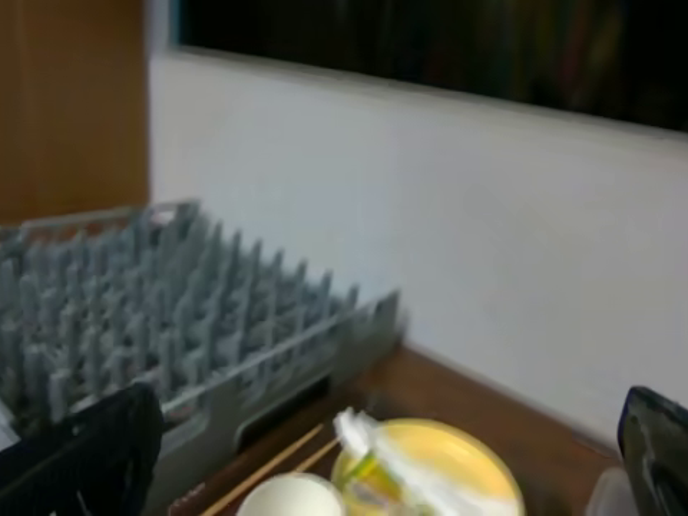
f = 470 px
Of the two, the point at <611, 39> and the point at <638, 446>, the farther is the point at <611, 39>.
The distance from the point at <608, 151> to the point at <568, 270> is 15 cm.
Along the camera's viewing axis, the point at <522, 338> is 62 cm out.
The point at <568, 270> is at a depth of 56 cm.
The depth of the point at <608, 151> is 51 cm.
